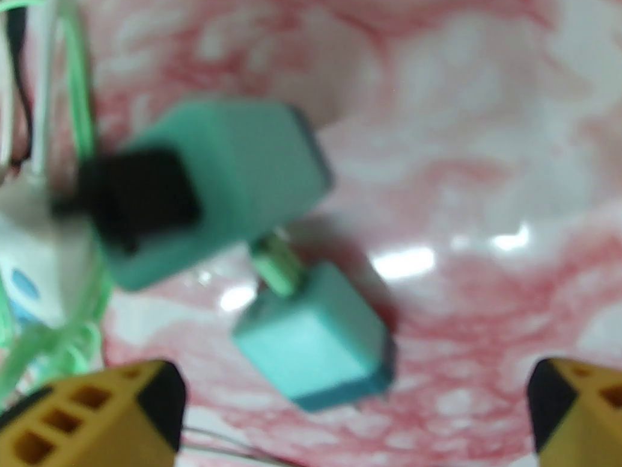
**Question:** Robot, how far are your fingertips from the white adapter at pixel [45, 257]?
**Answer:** 12.3 centimeters

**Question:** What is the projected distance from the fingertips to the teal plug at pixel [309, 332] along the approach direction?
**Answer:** 2.5 centimeters

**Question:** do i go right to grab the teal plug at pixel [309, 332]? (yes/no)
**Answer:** no

